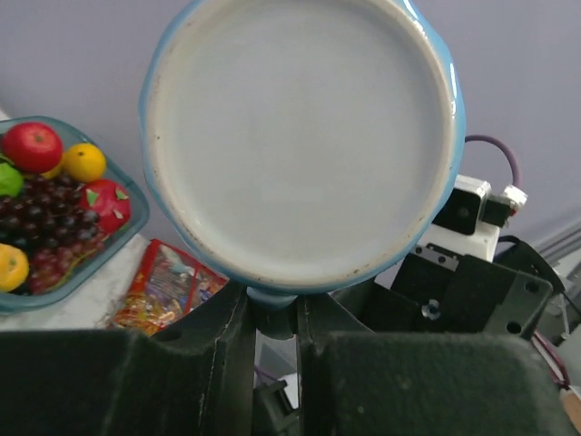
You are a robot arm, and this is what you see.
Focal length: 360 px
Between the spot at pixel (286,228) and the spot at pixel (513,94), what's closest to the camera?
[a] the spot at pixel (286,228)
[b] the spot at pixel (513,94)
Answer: a
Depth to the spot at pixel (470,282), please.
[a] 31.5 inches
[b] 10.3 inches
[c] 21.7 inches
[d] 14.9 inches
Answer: b
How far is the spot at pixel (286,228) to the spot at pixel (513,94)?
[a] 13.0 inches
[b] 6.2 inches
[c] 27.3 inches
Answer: c
